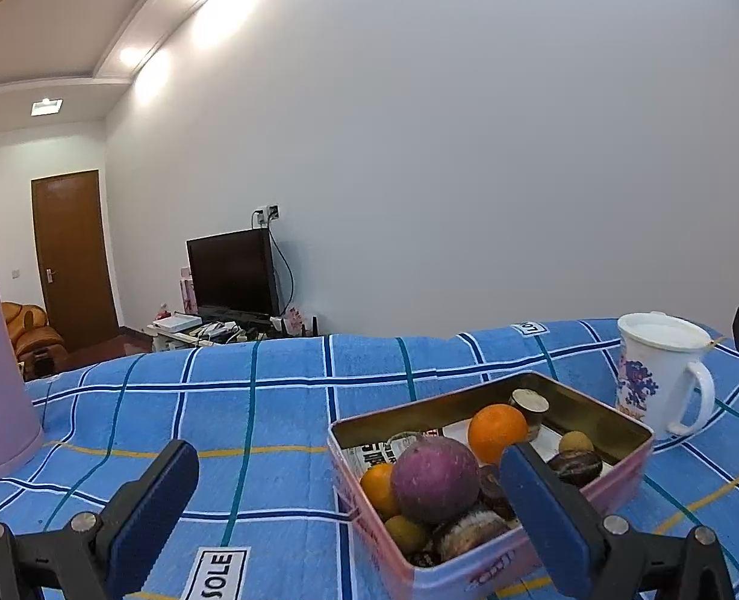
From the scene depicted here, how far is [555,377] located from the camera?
0.343 meters

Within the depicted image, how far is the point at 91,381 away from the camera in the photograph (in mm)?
338

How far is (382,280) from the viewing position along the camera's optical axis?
5.065 ft

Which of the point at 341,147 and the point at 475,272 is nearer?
the point at 475,272

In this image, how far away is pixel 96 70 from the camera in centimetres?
232.6

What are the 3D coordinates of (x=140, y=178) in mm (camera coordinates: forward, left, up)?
(2827, 2085, 1188)

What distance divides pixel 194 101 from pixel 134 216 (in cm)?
149.7

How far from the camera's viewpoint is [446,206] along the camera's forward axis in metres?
1.311

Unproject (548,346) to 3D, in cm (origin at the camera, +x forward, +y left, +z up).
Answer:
(36.5, -19.4, -4.6)

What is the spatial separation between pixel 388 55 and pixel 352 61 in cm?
18.7

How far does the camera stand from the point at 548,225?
1104 mm

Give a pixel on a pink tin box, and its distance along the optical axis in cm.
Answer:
(470, 576), 12.8 cm

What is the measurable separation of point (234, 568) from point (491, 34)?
59.77 inches

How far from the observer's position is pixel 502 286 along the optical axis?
1.248 m

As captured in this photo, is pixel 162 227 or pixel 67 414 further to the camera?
pixel 162 227

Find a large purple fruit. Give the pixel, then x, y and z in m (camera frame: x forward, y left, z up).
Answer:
(435, 480), at (0.167, -0.034, -0.089)

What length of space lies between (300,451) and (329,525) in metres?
0.090

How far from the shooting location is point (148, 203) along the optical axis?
9.097ft

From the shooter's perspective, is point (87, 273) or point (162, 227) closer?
point (162, 227)
